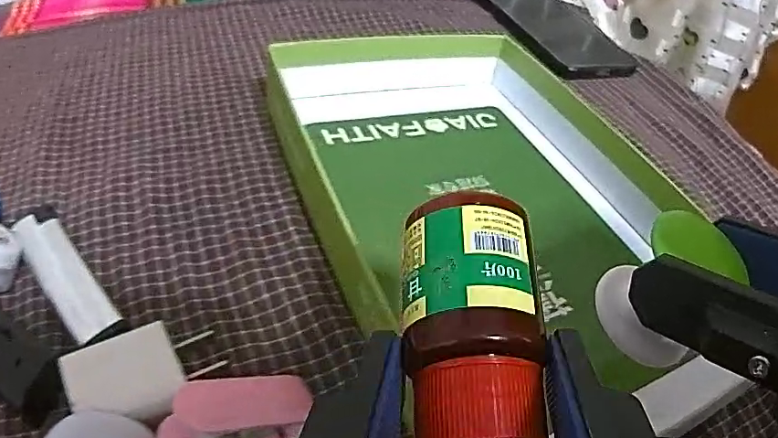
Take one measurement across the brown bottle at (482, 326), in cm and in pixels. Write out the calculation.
Real span ≈ 2.8 cm
Edges: (402, 329), (542, 325)
Span in pixels = √((542 - 402)² + (329 - 325)²) = 140 px
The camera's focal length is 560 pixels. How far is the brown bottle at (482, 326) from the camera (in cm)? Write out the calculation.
Distance from the camera = focal length × real span / span in pixels = 560 × 2.8 / 140 = 11.2 cm
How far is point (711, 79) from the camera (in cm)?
89.9
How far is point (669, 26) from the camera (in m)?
0.788
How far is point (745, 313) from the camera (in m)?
0.108
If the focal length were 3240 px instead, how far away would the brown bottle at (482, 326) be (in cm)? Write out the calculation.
Distance from the camera = focal length × real span / span in pixels = 3240 × 2.8 / 140 = 64.8 cm
